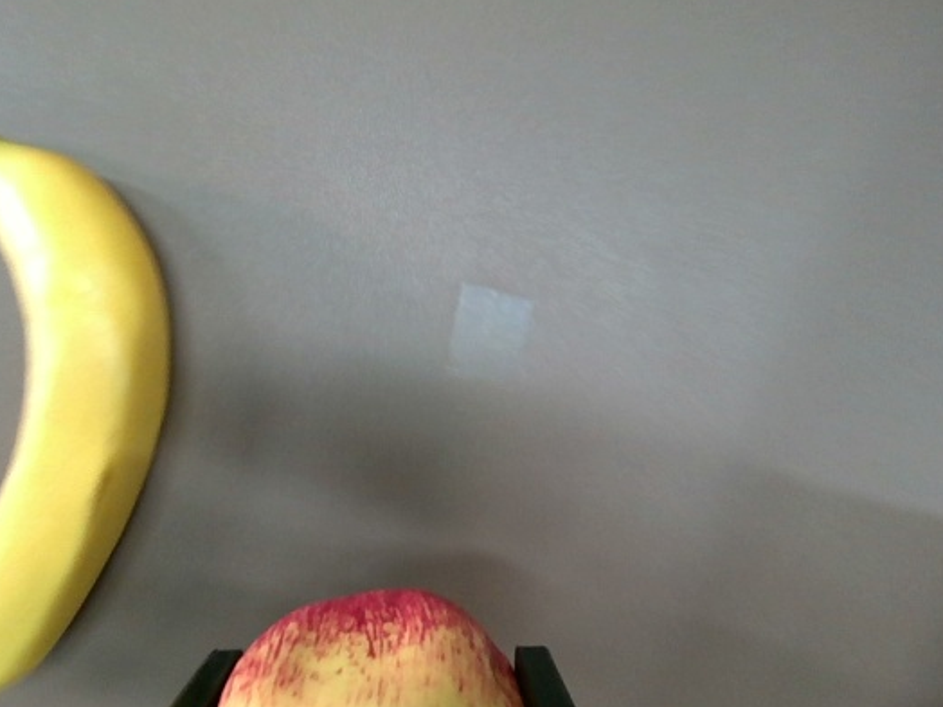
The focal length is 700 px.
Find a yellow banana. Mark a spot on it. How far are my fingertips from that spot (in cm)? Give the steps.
Where the fingertips would meet: pixel (381, 679), depth ≈ 16.4 cm
Yellow banana: pixel (53, 409), depth ≈ 20.8 cm
Ahead = object depth − fingertip depth = 20.8 − 16.4 = 4.4 cm
Right of the fingertips ≈ -10.1 cm
Down from the fingertips ≈ -6.4 cm
Distance = √(ahead² + right² + down²) = √(4.4² + (-10.1)² + (-6.4)²) = 12.7 cm
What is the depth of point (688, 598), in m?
0.246
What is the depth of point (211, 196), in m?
0.235
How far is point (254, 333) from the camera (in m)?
0.240
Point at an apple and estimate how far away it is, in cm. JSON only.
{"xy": [366, 706], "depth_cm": 11.9}
